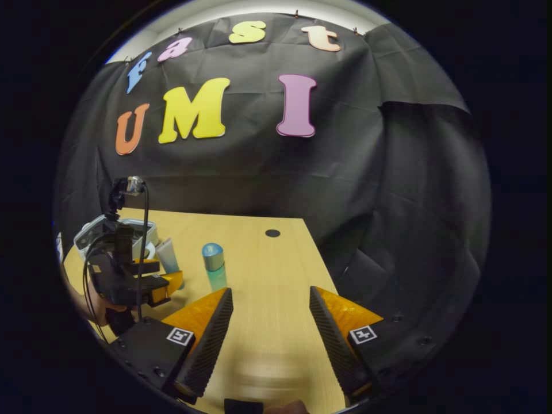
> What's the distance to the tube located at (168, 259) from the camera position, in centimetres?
29.4 cm.
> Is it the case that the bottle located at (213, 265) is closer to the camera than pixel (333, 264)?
Yes.
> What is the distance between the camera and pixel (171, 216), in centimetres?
71.8 cm.
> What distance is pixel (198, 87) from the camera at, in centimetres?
56.2 cm.
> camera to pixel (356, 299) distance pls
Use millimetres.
954 mm.
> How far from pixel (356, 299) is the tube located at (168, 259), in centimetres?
114.0 cm.
